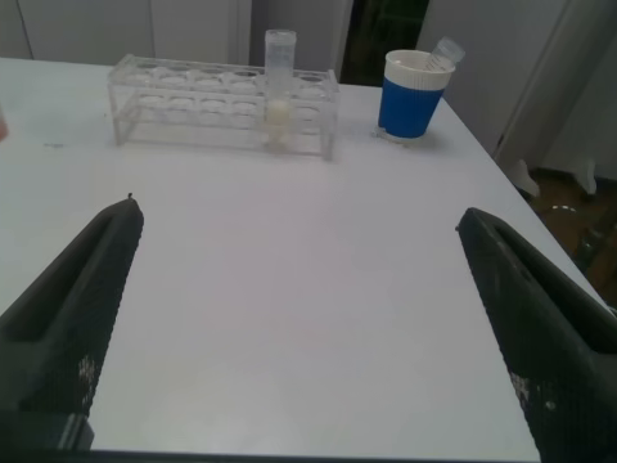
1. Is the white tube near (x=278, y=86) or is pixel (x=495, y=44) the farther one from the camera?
pixel (x=495, y=44)
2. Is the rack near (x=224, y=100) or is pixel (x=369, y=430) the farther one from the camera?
the rack near (x=224, y=100)
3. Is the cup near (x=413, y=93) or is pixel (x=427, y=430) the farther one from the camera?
the cup near (x=413, y=93)
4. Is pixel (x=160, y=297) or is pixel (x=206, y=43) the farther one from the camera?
pixel (x=206, y=43)
